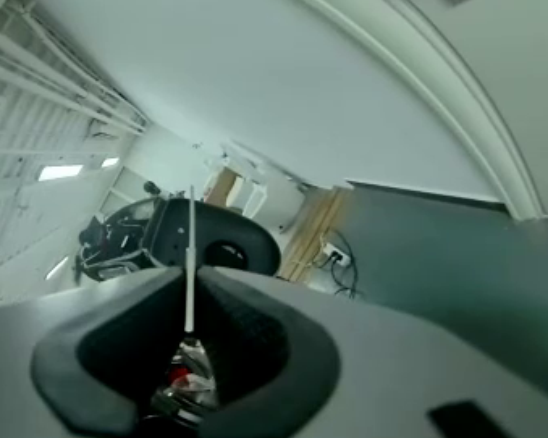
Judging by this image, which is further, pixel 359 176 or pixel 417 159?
pixel 359 176

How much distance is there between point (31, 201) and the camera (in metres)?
1.926

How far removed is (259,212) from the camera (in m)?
2.377

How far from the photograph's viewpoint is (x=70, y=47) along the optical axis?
1.182 m

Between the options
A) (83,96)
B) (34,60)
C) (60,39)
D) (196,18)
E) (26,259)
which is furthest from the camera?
(26,259)

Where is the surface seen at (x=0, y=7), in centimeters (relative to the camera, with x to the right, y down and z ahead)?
(-118.2, -90.2, 35.3)

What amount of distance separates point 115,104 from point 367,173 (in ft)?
9.522

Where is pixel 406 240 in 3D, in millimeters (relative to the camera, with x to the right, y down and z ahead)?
(589, 111, 1125)

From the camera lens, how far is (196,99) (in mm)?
1301

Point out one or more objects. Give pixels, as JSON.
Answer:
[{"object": "key", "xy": [183, 372]}]

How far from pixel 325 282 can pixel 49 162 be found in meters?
2.961

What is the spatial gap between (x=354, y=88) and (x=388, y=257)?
0.851 m

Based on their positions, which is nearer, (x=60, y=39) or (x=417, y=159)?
(x=417, y=159)

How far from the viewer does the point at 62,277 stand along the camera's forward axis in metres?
3.709

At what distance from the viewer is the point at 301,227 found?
2.216 metres

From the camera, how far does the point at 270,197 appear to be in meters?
2.348

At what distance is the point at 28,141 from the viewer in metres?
1.426

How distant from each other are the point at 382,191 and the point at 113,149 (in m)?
3.985
